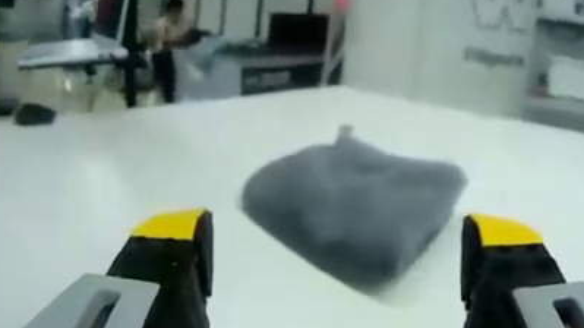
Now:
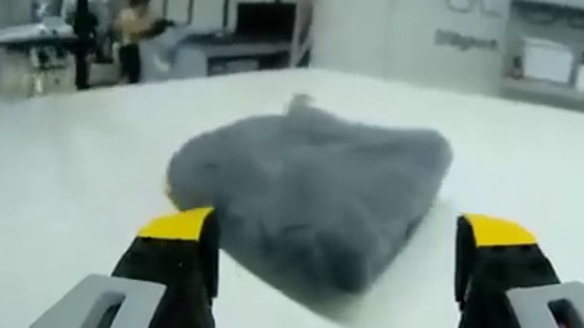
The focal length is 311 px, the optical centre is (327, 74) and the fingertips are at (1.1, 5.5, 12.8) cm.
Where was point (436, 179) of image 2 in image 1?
[452, 203]
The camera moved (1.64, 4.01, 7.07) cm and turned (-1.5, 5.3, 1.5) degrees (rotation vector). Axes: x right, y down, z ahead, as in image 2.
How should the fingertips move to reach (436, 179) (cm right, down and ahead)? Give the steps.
In image 1: (452, 203)
Lens distortion: too large to triangulate
Estimated depth ≈ 20.4 cm
Right of the camera ≈ 7.8 cm
Down from the camera ≈ 7.5 cm
Offset = (right, down, depth) − fingertips = (7.8, 7.5, 20.4) − (1.1, 5.5, 12.8) = (6.7, 2.0, 7.6) cm
Would closing now pinch that exact spot? no
